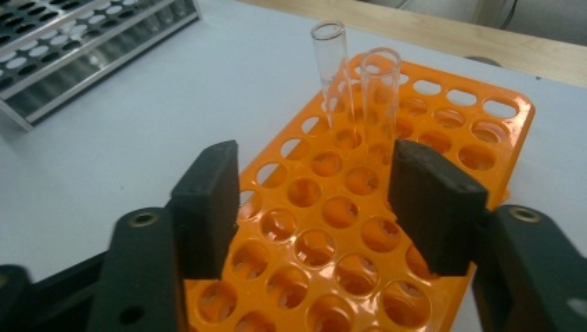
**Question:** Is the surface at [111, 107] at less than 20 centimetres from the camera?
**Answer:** No.

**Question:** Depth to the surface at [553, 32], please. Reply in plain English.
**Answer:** 138.3 centimetres, roughly.

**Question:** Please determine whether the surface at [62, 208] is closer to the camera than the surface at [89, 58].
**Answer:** Yes.

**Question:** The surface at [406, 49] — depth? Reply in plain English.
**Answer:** Roughly 30.9 centimetres.

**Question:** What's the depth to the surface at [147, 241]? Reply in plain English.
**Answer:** Somewhere near 6.4 centimetres.

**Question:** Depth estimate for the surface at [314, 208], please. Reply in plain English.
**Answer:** Close to 15.5 centimetres.

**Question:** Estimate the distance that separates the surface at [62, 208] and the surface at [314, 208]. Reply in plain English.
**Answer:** I'd say 21.2 centimetres.

